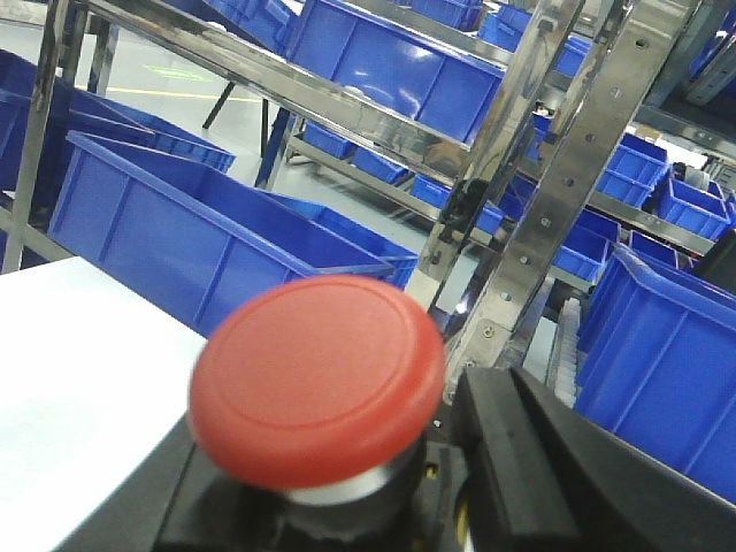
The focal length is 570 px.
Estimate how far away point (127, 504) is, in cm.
7.6
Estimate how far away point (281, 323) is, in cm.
8.8
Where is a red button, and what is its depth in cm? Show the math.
Position in the image: (317, 382)
Endpoints: (194, 435), (435, 328)
Apparent size = sqrt((435 - 194)^2 + (435 - 328)^2) = 264 px
Actual size: about 3.7 cm
Distance = focal length * actual size / apparent size = 570 * 3.7 / 264 = 8.0 cm
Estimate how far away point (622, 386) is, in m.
0.53
